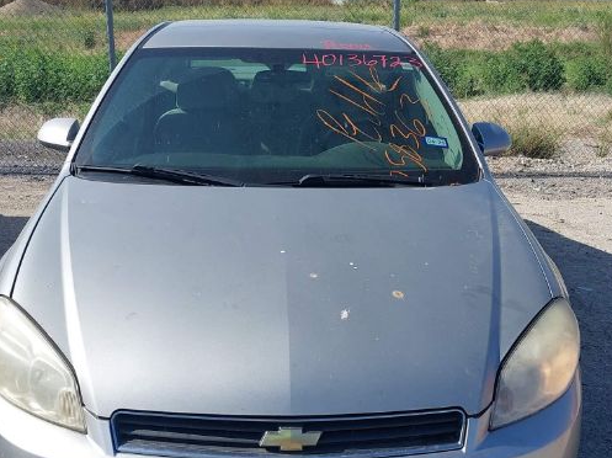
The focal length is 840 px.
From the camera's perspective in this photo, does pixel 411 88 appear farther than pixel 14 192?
No

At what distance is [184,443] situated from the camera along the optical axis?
2.12 m

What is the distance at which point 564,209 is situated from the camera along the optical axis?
725 cm

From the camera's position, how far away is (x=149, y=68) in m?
3.89

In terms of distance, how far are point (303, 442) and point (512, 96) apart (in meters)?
13.7

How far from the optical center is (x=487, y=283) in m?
2.62

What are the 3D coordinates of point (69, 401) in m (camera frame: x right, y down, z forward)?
(-0.63, 0.46, 2.22)

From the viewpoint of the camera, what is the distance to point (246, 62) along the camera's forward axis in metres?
3.85

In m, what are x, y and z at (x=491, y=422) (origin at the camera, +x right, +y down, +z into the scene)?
(0.50, 0.52, 2.23)

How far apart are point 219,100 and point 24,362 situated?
169 cm

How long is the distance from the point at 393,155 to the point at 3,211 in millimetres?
4358

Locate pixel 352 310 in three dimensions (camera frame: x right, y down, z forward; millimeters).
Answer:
(137, 240, 2436)

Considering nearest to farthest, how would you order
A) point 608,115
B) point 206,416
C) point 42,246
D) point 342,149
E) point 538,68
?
point 206,416 < point 42,246 < point 342,149 < point 608,115 < point 538,68

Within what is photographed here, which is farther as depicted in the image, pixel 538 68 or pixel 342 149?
pixel 538 68

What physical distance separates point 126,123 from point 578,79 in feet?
47.6

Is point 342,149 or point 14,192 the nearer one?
point 342,149

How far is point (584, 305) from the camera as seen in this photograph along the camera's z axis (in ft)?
16.3

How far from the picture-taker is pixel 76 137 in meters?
3.60

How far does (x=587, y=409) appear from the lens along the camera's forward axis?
12.2 ft

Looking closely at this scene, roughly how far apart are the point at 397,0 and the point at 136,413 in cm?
645

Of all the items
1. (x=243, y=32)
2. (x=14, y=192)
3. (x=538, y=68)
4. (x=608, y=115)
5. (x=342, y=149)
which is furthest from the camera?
(x=538, y=68)

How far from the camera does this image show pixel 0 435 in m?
2.27

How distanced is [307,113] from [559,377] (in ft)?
5.65
